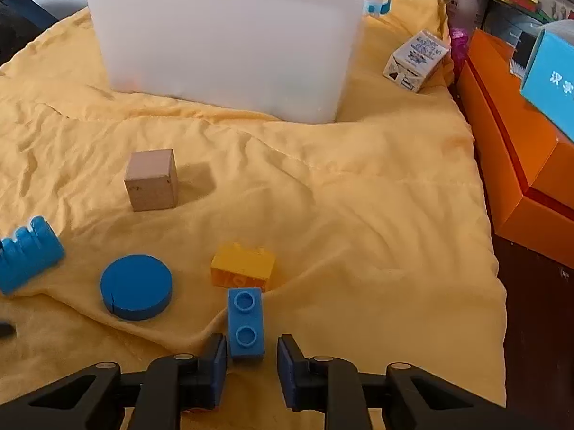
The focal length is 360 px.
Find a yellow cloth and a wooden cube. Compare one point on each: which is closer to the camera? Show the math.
Yellow cloth: pixel (350, 188), depth: about 23.6 cm
Wooden cube: pixel (151, 179), depth: about 20.6 cm
Comparison: 20.6 < 23.6
Answer: wooden cube
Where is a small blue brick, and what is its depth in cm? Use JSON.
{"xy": [245, 323], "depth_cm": 14.6}
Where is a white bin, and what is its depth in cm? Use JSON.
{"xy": [227, 31], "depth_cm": 23.1}
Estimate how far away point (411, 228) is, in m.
0.218
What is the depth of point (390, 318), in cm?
17.8
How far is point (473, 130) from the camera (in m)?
0.323
